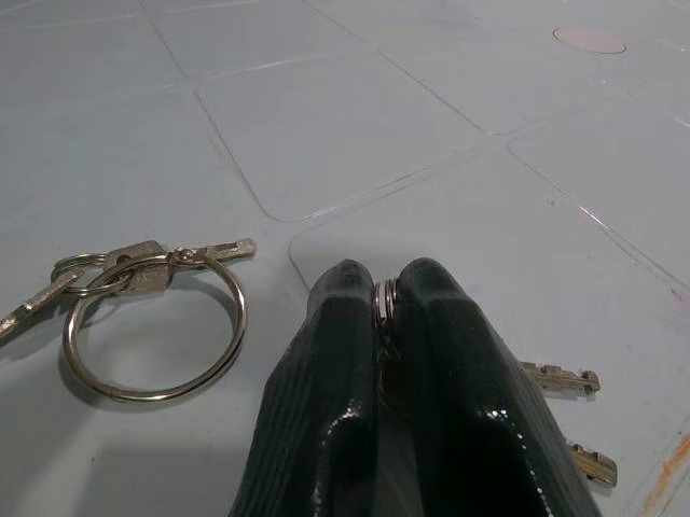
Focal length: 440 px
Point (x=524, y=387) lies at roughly 63 mm from the camera.
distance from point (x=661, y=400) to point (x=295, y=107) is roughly 163 mm
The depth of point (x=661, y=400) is 101 mm.
